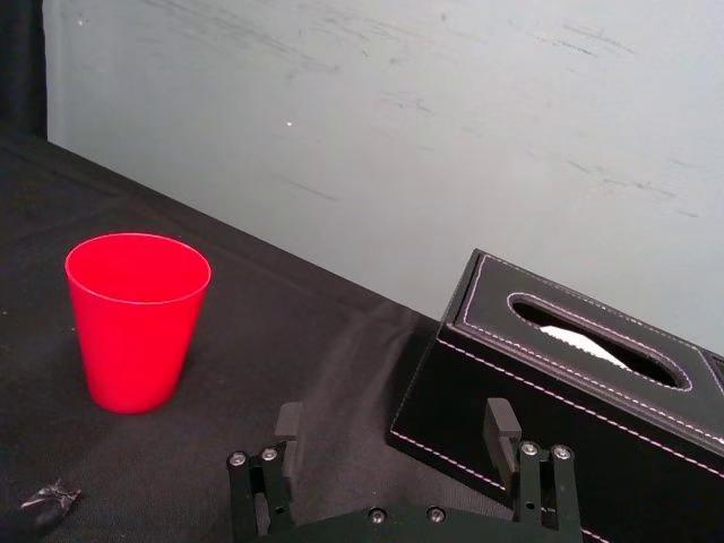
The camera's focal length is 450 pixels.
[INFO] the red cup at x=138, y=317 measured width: 6 cm
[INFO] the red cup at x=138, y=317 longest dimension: 9 cm
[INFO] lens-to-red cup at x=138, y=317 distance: 20 cm
